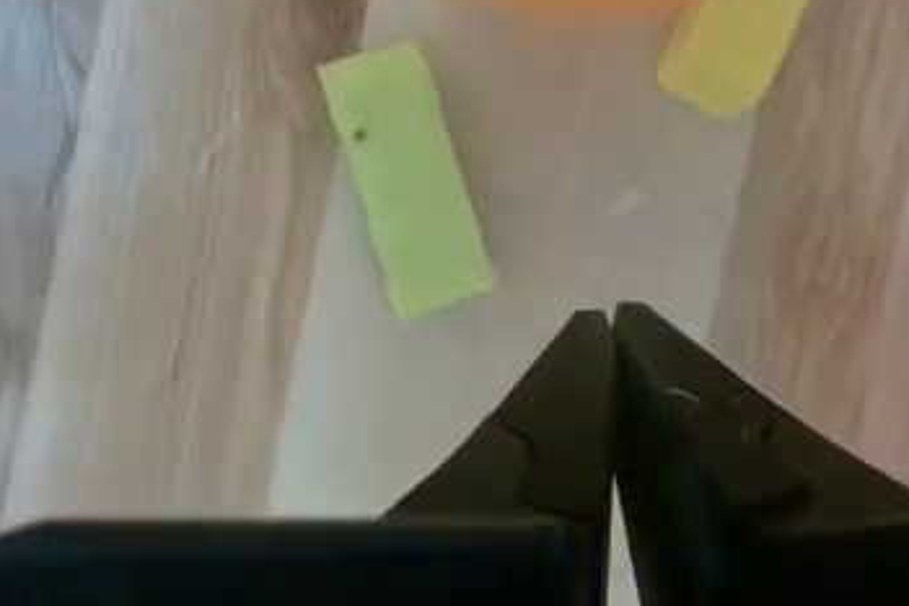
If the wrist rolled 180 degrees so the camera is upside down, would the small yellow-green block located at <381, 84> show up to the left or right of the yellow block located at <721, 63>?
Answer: Right
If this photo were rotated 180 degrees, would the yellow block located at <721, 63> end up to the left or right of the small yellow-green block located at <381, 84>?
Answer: Left
